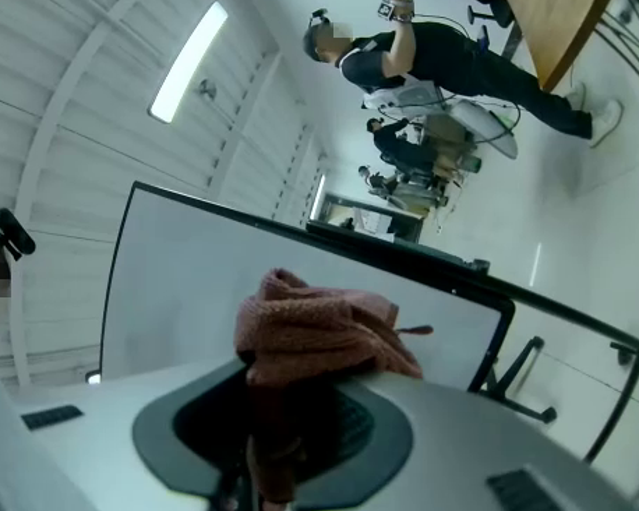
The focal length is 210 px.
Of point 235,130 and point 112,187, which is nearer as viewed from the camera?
point 112,187

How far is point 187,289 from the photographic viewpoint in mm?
365

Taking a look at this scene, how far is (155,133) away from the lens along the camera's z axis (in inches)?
48.98

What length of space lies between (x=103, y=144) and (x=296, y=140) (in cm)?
320.0

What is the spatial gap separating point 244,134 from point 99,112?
1.50 m

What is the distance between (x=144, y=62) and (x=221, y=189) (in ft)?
4.65

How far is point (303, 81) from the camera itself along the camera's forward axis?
2.54 meters

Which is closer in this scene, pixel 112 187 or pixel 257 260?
pixel 257 260

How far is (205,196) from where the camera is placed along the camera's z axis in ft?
6.73

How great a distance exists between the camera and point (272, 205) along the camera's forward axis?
3.58 m

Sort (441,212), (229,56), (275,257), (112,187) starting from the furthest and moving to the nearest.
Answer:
(441,212), (229,56), (112,187), (275,257)

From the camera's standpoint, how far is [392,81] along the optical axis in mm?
754

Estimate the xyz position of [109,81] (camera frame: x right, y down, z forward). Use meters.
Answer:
(-1.386, -1.223, 0.712)

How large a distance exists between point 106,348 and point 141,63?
1.94 metres

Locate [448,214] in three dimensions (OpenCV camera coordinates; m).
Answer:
(2.055, -0.612, 3.166)

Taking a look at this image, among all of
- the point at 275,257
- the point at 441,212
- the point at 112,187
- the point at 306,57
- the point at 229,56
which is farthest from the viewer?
the point at 441,212

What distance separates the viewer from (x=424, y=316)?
28.3 centimetres

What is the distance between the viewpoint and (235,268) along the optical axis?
0.35m

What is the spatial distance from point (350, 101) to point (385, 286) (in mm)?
3444

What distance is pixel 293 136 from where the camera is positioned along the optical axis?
11.227ft

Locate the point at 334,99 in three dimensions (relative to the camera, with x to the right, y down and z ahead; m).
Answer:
(0.323, -2.381, 2.823)

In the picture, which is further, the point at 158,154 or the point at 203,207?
the point at 158,154

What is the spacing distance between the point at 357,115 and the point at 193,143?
263.6 cm
